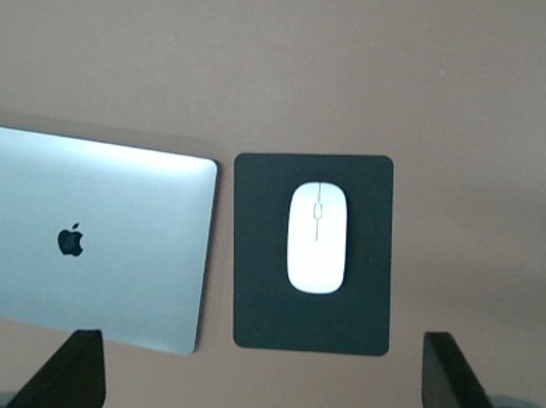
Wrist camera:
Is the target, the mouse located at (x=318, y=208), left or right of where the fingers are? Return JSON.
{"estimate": "right"}

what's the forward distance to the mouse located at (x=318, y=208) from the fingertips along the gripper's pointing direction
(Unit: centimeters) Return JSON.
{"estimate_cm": 38.2}

